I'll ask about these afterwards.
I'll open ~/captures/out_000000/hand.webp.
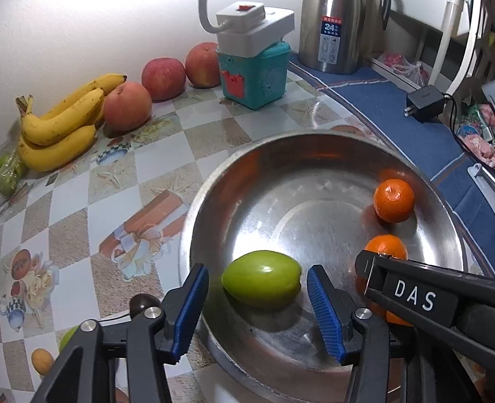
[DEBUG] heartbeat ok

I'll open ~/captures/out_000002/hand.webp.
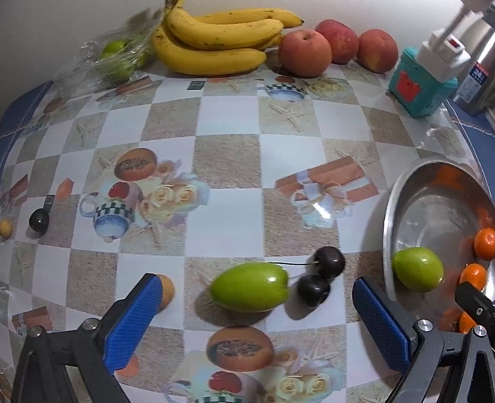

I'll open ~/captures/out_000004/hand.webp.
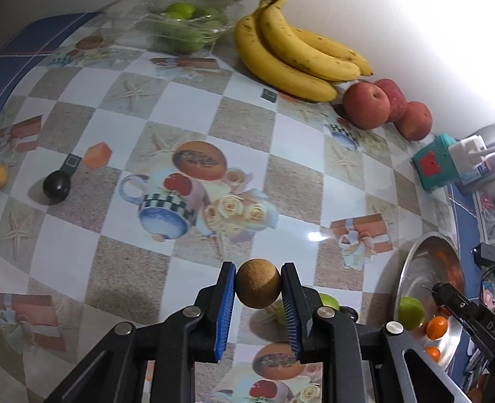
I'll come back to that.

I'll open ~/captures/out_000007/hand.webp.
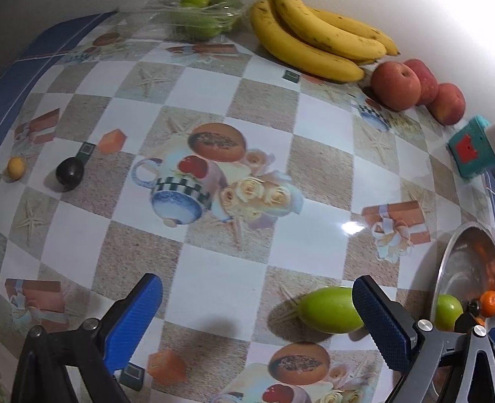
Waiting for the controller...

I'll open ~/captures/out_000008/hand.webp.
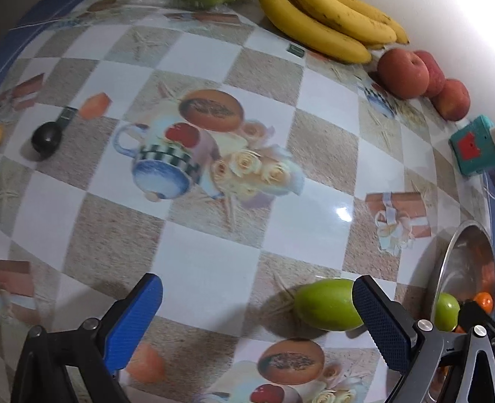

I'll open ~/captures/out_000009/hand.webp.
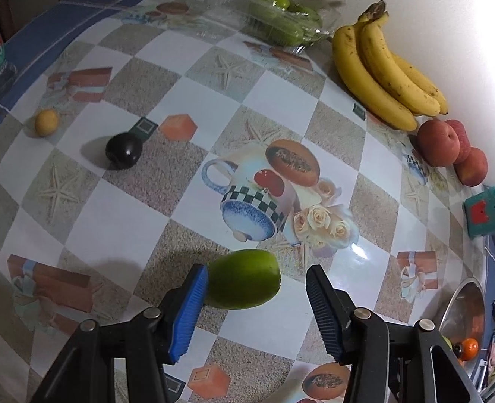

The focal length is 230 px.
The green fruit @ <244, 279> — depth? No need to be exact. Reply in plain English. Around 5 inches.
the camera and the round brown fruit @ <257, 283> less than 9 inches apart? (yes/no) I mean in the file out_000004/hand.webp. yes
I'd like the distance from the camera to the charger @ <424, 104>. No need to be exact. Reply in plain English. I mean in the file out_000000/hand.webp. The camera is 10 inches from the charger @ <424, 104>.
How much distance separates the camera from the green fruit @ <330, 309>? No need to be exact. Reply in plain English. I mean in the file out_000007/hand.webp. The depth is 5 inches.
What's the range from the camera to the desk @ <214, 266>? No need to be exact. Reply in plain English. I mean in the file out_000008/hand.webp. It's 6 inches away.
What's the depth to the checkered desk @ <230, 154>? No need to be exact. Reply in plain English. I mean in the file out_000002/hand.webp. About 9 inches from the camera.
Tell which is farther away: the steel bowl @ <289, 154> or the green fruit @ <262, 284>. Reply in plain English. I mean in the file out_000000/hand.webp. The steel bowl, I'd say.
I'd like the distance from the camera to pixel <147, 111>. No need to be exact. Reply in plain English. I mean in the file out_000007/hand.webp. 8 inches, roughly.
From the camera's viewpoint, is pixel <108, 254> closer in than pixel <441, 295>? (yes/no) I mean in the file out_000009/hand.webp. yes
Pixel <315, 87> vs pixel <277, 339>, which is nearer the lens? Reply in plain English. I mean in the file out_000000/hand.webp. Pretty sure it's pixel <277, 339>.
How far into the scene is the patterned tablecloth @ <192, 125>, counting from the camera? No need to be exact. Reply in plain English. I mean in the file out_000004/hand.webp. The patterned tablecloth @ <192, 125> sits about 9 inches away.
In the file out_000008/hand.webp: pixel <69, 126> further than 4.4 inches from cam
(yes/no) yes
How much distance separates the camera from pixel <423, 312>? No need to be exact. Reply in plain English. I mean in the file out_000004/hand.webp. Around 7 inches.
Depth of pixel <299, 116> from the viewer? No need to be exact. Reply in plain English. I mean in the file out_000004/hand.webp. Looks like 11 inches.
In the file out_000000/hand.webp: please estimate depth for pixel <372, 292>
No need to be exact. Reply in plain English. Around 3 inches.
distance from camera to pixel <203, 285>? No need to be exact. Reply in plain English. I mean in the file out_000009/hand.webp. Around 4 inches.
